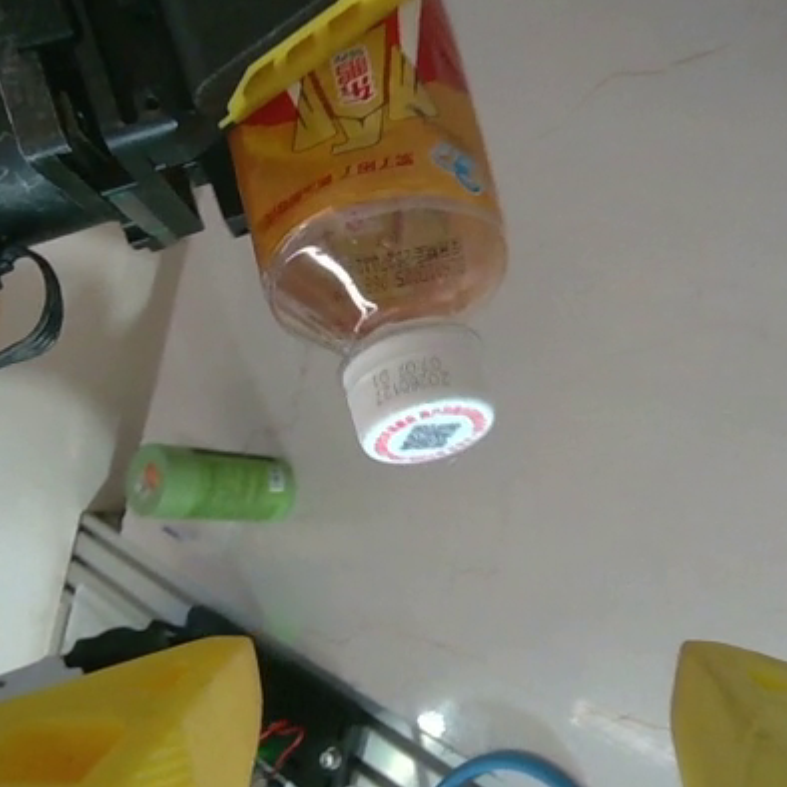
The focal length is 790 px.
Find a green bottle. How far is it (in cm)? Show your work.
Pixel: (176, 484)
Endpoints: (128, 483), (294, 483)
Span in pixels = 294 - 128 = 166 px
Physical span ≈ 11.4 cm
Distance from the camera = focal length · physical span / span in pixels = 790 · 11.4 / 166 = 54.3 cm
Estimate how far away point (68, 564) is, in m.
0.770
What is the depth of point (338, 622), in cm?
53.5
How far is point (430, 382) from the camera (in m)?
0.155
